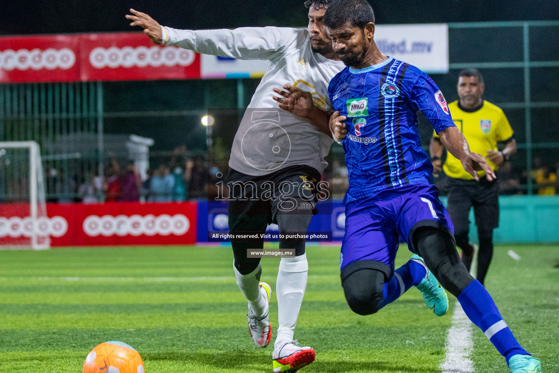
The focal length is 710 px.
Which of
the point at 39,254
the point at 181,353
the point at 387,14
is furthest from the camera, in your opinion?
the point at 387,14

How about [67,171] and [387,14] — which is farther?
[387,14]

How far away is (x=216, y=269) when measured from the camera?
11166mm

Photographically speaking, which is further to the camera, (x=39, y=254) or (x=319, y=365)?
(x=39, y=254)

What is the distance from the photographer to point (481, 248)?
6662mm

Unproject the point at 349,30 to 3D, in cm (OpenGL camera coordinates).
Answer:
(36, 81, -372)

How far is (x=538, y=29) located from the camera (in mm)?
18008

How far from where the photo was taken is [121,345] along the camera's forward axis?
350 centimetres

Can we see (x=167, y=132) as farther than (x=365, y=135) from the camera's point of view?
Yes

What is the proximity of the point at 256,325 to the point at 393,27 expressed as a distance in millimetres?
13017

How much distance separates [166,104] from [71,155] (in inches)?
697

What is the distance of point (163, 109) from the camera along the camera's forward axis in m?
34.3

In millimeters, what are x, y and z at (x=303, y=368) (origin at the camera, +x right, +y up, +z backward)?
(137, -1041, -4101)

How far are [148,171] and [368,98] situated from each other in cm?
1442

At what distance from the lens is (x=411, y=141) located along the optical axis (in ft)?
12.4

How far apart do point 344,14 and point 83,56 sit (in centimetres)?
1471

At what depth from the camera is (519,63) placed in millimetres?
16814

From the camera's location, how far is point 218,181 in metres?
14.8

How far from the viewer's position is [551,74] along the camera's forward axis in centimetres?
3594

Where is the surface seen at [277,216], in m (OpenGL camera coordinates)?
(-0.01, -0.17, -4.08)

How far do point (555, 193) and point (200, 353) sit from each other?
14.4m

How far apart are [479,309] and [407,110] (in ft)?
3.56

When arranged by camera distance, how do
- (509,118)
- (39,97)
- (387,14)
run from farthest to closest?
(509,118) → (387,14) → (39,97)
